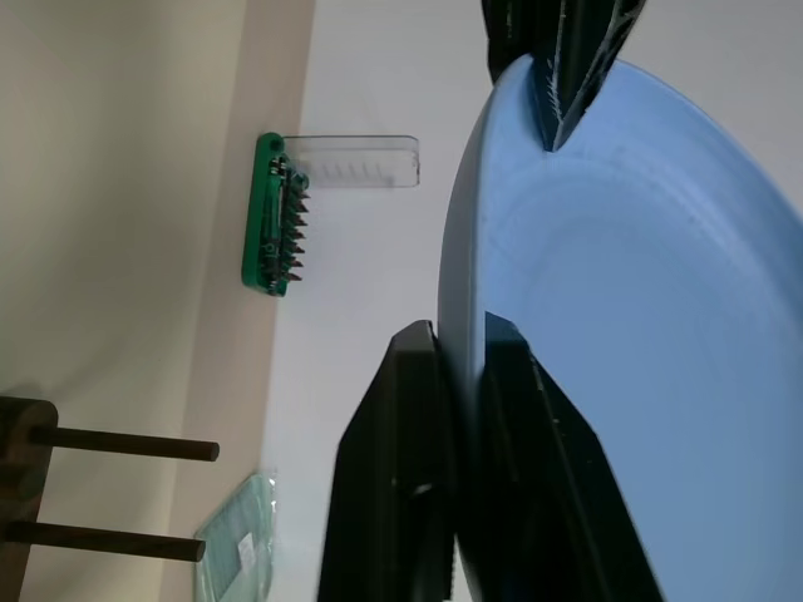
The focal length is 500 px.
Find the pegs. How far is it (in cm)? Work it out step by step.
Location: (119, 442)
Edges: (29, 434), (219, 452)
Size in the image = √((219 − 29)² + (452 − 434)²) = 191 px
True size ≈ 7.8 cm
Depth = focal length × true size ÷ size in the image = 500 × 7.8 ÷ 191 = 20.4 cm
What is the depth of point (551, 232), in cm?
13.6
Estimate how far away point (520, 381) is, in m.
0.070
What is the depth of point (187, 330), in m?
0.353
